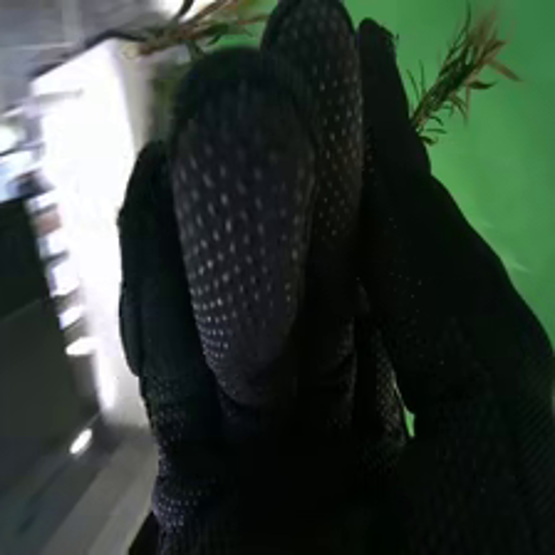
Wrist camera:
How far off is pixel 95,353 from whoever took this picture in m?
About 3.26 m
Tell me the distance between pixel 139,427 and pixel 135,526. Answer in m.
About 0.79 m
What's the depth of pixel 97,444 in this frame in m?
About 3.34 m
What is the depth value of pixel 78,266 in m?
About 3.08 m
How far does the camera sit from pixel 139,427 in m?
About 3.31 m
Work out how far pixel 97,444 is from pixel 63,201. Answer in m.
About 1.64 m
